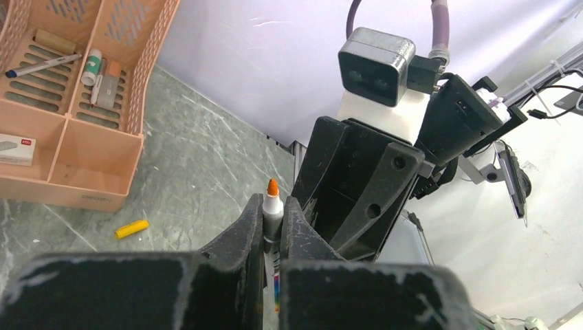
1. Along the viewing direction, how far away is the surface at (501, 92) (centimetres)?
Approximately 76.9 centimetres.
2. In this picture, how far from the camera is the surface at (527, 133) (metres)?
It's about 1.001 metres away.
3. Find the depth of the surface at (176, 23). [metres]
About 0.641 metres.
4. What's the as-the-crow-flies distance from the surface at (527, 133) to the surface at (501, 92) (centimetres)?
Around 35.5 centimetres, point to point.
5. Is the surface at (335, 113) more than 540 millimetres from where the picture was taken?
Yes.
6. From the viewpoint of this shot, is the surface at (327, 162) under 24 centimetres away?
Yes.
